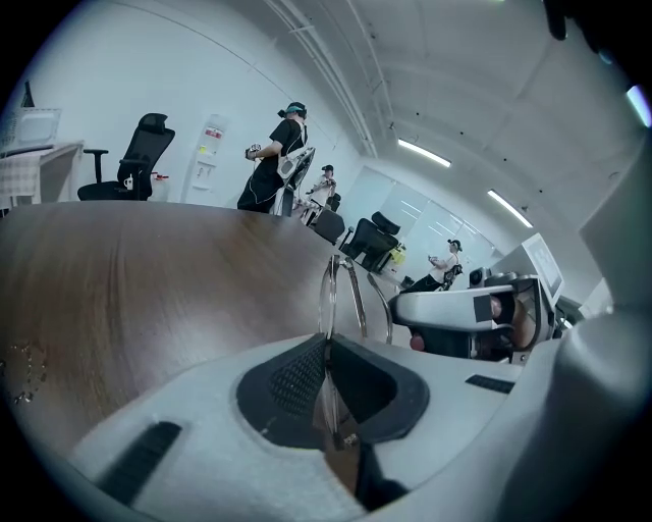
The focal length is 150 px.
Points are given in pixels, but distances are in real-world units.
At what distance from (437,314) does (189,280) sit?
0.335 metres

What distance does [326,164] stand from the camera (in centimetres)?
317.4

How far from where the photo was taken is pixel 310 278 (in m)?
0.430

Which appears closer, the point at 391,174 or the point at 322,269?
the point at 322,269

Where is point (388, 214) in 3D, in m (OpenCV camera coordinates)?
(1.650, -1.091, 3.720)

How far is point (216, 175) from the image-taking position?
61.88 inches

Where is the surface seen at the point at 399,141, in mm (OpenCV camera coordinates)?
(1531, -2354, 2511)

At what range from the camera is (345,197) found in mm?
4236

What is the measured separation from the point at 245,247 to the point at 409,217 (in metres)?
4.007

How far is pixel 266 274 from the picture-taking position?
1.130ft

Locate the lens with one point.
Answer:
[328,295]

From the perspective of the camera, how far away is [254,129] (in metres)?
1.632

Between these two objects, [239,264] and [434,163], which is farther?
[434,163]

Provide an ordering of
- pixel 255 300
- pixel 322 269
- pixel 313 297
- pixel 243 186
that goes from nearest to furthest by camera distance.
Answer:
pixel 255 300, pixel 313 297, pixel 322 269, pixel 243 186

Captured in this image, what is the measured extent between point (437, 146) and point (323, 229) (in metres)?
3.180

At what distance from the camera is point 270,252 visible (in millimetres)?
438

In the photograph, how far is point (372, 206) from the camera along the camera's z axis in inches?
153.69

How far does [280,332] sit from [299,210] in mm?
2134
